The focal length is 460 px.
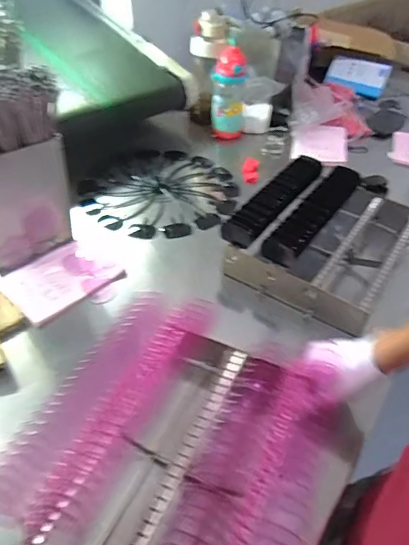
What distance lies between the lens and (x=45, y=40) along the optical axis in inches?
42.52

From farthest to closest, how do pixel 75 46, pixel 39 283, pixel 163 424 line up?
pixel 75 46 > pixel 39 283 > pixel 163 424

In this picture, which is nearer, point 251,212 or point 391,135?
point 251,212

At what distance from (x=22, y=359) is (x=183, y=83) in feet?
2.53

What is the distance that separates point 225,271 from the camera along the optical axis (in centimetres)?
77.5

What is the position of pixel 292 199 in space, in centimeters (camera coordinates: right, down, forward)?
(16.1, -13.3, 83.0)

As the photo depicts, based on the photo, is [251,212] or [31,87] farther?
[251,212]

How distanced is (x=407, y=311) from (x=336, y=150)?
431 mm

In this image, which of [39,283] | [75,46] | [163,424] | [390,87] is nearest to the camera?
[163,424]

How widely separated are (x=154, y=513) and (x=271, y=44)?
1.09m

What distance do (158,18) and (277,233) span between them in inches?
33.41

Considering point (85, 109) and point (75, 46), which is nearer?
point (85, 109)

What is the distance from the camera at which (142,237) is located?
86.7 cm

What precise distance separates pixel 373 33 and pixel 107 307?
1.50m

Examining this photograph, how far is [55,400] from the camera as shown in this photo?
0.50 metres

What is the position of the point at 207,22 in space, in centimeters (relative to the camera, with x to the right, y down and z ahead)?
(0.7, -58.7, 107.6)

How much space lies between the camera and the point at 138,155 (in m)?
1.08

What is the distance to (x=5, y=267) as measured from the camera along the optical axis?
0.79 meters

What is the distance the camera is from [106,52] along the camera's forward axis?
3.698ft

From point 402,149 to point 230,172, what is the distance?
0.44 meters

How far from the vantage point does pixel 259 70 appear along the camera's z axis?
1166 mm

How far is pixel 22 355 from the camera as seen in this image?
64.4cm

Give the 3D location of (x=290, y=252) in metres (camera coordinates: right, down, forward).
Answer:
(0.134, -0.031, 0.707)
